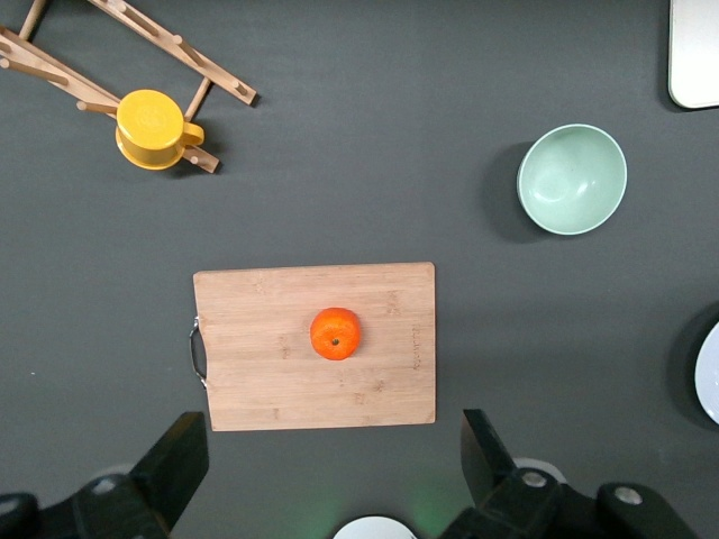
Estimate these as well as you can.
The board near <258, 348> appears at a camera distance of 24 inches.
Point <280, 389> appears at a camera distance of 25 inches.
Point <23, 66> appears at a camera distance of 17 inches.
